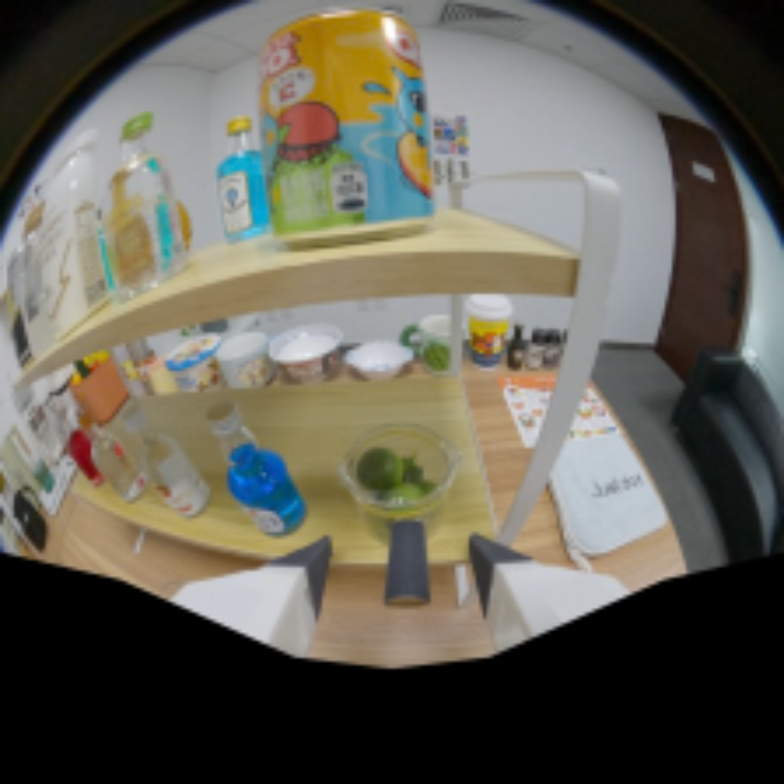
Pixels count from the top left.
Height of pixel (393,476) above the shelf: 5.9 centimeters.
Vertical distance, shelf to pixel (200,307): 16.4 centimeters.
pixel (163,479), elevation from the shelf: 5.0 centimeters.
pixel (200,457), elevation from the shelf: 0.0 centimeters.
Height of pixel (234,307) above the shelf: 16.2 centimeters.
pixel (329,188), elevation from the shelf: 18.7 centimeters.
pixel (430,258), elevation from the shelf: 16.8 centimeters.
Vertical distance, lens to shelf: 18.3 centimeters.
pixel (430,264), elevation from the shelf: 16.7 centimeters.
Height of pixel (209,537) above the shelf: 0.0 centimeters.
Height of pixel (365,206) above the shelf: 18.1 centimeters.
